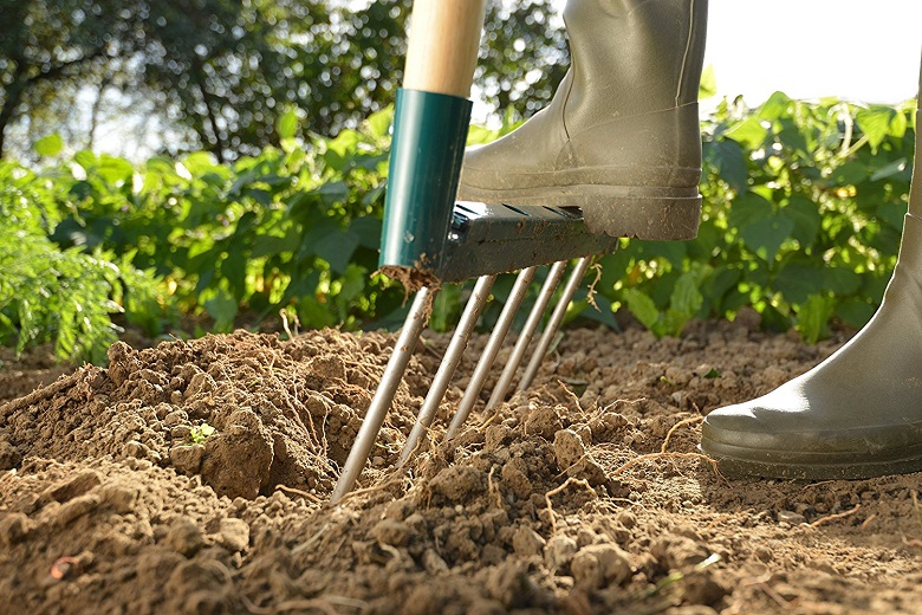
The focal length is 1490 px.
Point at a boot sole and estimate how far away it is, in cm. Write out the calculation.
Pixel: (611, 207)
Edge pixels: (462, 191), (699, 219)
Apparent size = sqrt((699 - 462)**2 + (219 - 191)**2) = 239 px
Actual size ~ 21.9 cm
Distance = focal length * actual size / apparent size = 1490 * 21.9 / 239 = 136.5 cm
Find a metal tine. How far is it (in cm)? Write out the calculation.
Pixel: (384, 394)
Edge pixels: (335, 503), (427, 287)
Apparent size = sqrt((427 - 335)**2 + (503 - 287)**2) = 235 px
Actual size ~ 18.9 cm
Distance = focal length * actual size / apparent size = 1490 * 18.9 / 235 = 119.8 cm
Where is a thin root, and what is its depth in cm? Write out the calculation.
Pixel: (560, 490)
Edge pixels: (549, 512), (580, 478)
Apparent size = sqrt((580 - 549)**2 + (512 - 478)**2) = 46 px
Actual size ~ 3.9 cm
Distance = focal length * actual size / apparent size = 1490 * 3.9 / 46 = 126.3 cm
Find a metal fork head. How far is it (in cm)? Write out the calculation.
Pixel: (454, 358)
Edge pixels: (331, 496), (586, 257)
Apparent size = sqrt((586 - 331)**2 + (496 - 257)**2) = 349 px
Actual size ~ 31.4 cm
Distance = focal length * actual size / apparent size = 1490 * 31.4 / 349 = 134.1 cm
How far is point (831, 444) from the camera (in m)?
1.325
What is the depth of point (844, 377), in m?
1.378
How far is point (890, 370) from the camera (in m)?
1.370
